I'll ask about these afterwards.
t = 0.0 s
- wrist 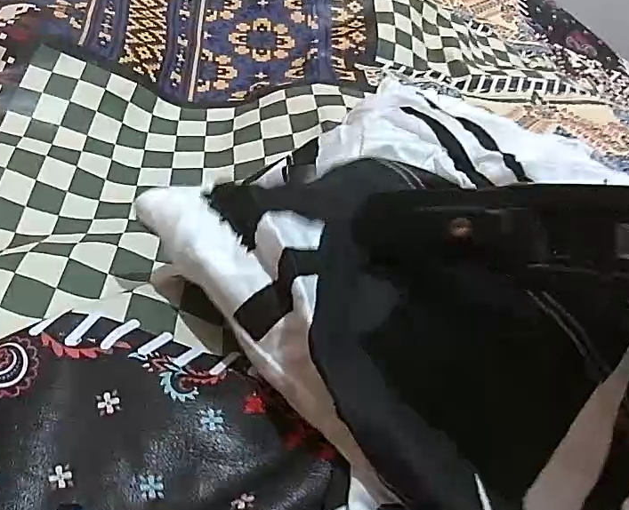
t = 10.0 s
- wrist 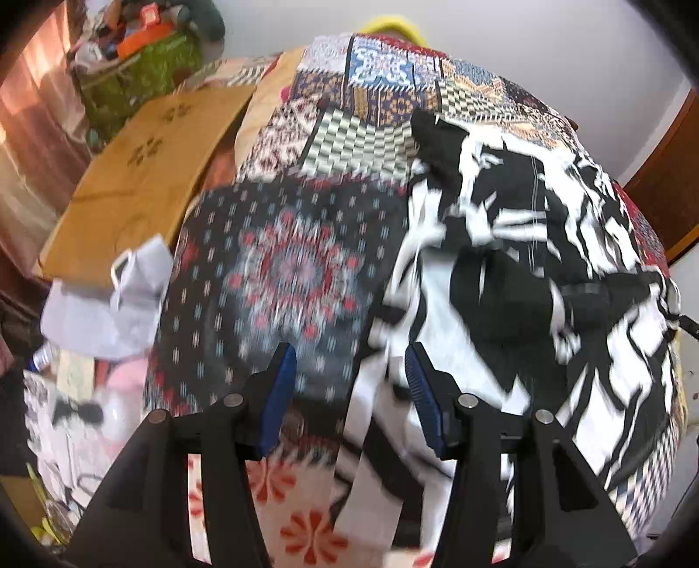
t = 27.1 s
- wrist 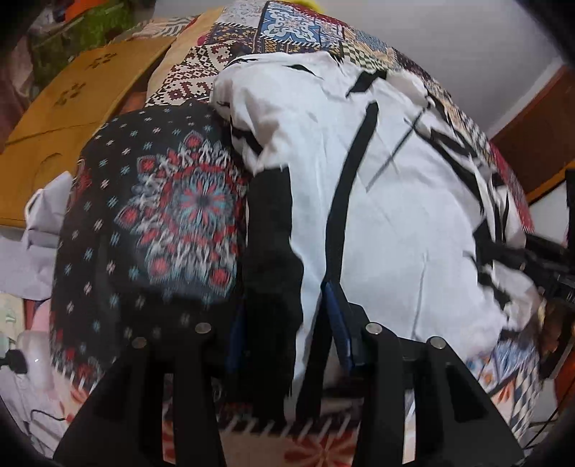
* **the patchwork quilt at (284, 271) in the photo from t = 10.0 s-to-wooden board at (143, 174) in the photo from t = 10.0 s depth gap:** 13cm
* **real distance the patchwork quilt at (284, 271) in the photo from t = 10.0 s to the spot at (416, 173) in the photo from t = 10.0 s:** 17cm
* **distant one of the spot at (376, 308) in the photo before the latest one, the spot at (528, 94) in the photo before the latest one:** the spot at (528, 94) in the photo before the latest one
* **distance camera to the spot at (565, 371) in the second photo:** 14cm
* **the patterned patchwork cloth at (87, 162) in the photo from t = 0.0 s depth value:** 24cm
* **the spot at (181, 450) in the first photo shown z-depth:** 12cm
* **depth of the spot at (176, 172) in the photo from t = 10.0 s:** 33cm
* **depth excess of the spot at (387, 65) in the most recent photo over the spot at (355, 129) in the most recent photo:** 26cm
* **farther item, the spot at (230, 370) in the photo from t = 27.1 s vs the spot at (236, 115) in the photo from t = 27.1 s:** the spot at (236, 115) in the photo from t = 27.1 s
